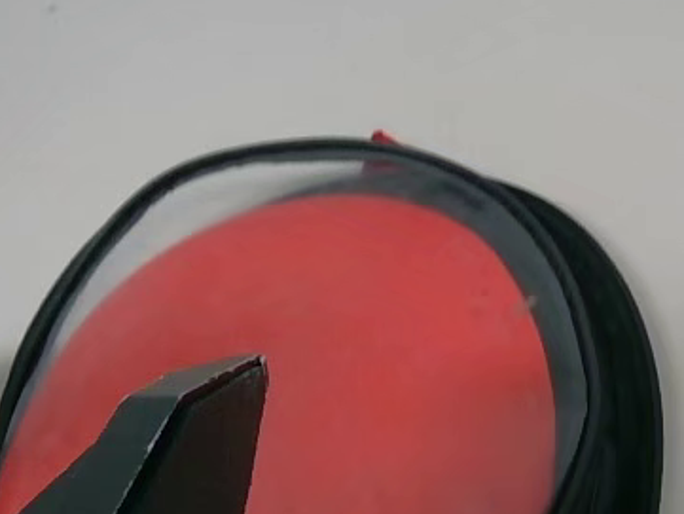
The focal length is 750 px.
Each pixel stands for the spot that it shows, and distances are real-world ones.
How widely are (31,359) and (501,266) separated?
14.2cm

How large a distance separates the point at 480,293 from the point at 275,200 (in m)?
0.09

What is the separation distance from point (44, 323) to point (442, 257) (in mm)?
126

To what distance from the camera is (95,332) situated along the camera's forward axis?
0.744 ft

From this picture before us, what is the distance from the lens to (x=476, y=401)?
0.17m

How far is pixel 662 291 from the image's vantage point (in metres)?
0.18

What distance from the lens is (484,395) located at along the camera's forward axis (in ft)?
0.56

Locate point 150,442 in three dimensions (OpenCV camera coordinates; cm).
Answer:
(-1.8, 1.8, 7.2)

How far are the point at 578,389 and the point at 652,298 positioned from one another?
39 mm

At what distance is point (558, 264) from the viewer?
0.599 feet

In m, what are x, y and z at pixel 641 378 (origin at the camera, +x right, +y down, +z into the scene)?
(0.069, 0.028, 0.164)

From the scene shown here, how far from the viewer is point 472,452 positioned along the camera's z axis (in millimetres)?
162

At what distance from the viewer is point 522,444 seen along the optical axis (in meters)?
0.16

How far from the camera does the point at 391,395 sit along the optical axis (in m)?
0.18

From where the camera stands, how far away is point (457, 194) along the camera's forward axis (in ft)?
0.69

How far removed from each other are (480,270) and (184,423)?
4.96 inches

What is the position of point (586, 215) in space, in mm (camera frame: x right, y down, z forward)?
(69, -12, 205)
